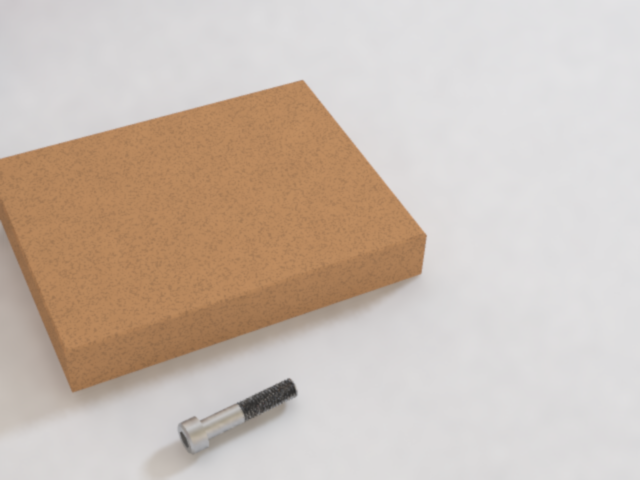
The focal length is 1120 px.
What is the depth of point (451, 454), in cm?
40.9
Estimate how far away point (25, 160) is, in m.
0.482
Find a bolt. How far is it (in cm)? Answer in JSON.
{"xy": [233, 416], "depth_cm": 40.6}
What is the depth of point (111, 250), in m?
0.444
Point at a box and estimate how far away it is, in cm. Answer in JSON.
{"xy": [199, 229], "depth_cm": 45.5}
